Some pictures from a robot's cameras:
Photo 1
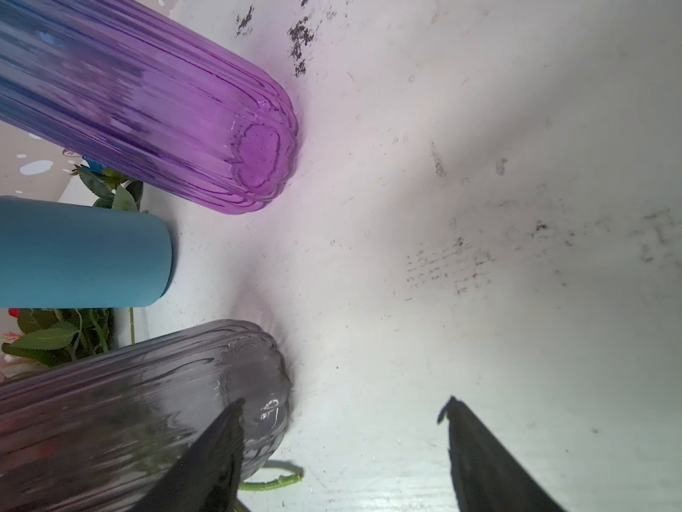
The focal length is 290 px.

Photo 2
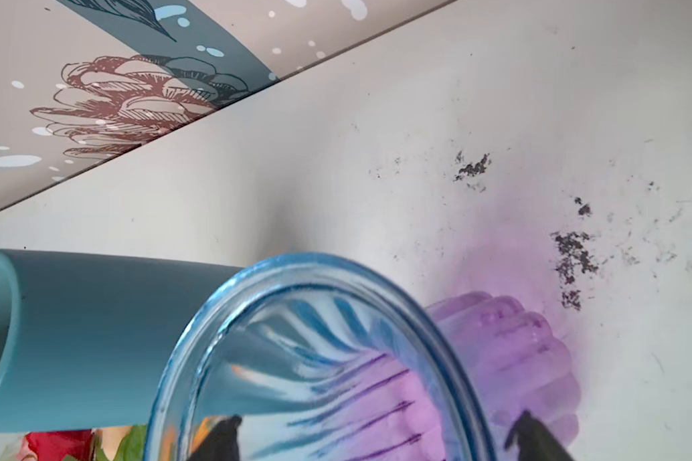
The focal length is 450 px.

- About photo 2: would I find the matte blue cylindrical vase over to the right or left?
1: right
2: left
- 2
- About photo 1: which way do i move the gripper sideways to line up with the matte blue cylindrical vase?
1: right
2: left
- 2
